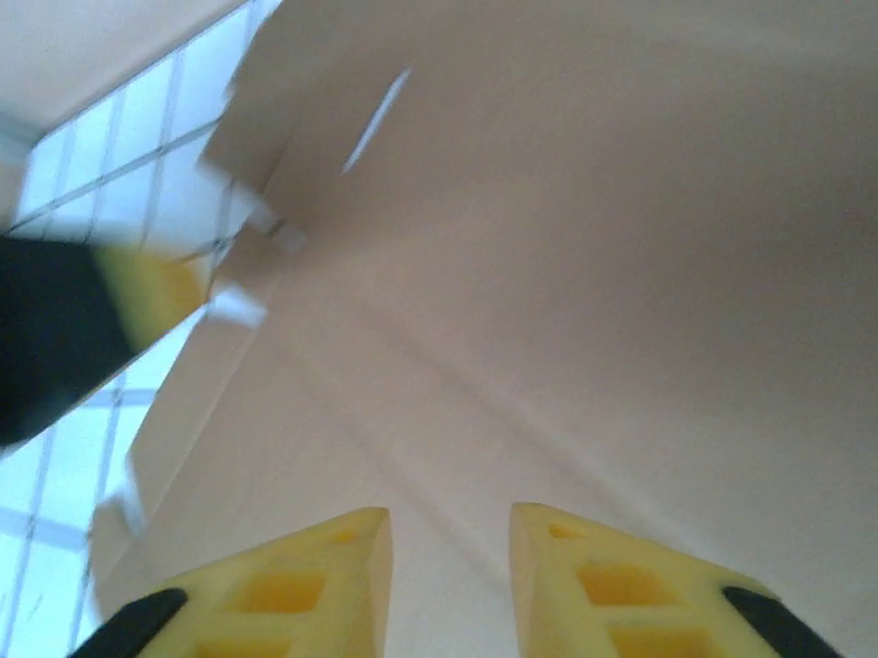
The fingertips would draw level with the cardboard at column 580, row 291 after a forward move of 12.7 cm.
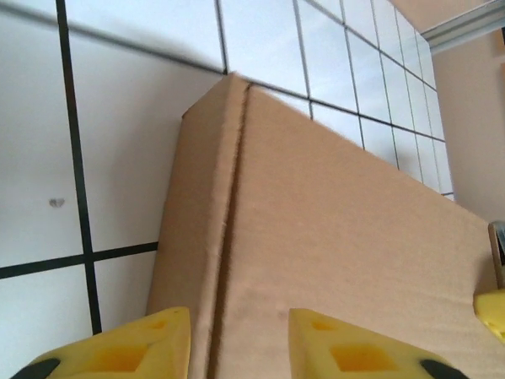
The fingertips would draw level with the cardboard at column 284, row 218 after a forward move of 6.1 cm.
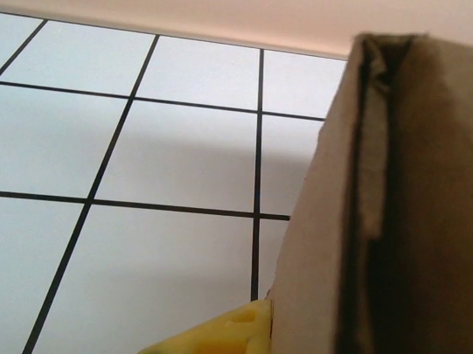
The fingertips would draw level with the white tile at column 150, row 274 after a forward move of 7.5 cm.
